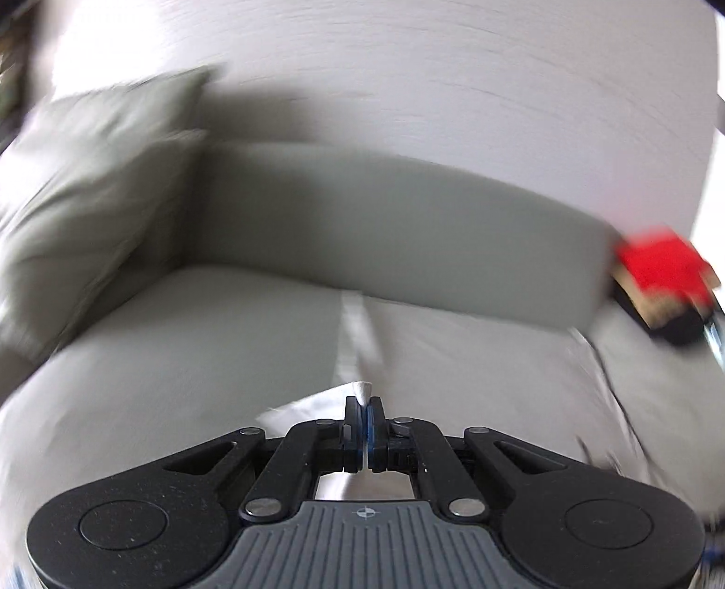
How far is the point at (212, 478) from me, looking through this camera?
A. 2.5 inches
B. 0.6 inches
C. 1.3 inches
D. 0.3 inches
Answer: A.
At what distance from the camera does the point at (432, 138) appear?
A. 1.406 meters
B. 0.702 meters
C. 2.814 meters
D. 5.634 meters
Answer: B.
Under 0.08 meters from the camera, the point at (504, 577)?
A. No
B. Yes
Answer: B.
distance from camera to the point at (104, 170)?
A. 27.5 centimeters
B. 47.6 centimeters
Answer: B.
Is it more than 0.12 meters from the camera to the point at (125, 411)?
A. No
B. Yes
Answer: B.
